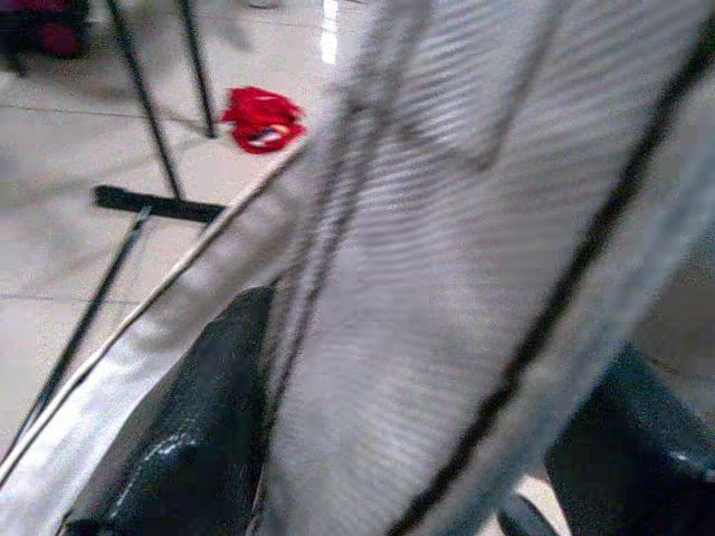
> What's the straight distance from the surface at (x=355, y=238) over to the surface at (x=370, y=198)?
roughly 0.6 centimeters
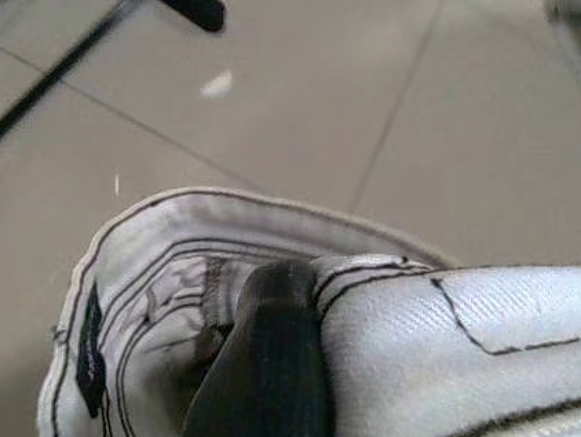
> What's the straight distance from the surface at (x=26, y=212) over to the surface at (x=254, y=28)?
roughly 42.3 centimeters
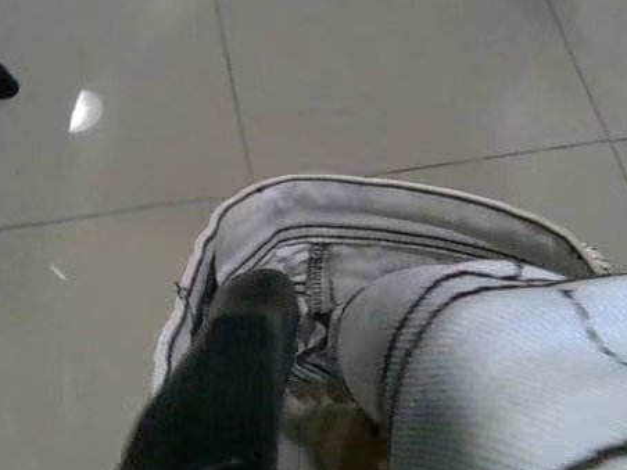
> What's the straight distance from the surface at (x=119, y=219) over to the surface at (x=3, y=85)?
roughly 24.6 centimeters
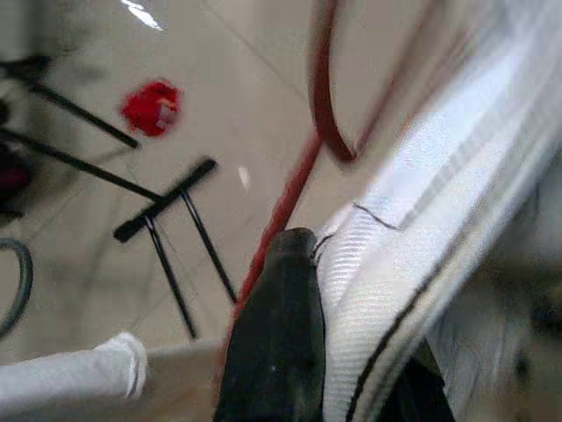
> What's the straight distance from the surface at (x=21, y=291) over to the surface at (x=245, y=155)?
roughly 81.3 centimeters
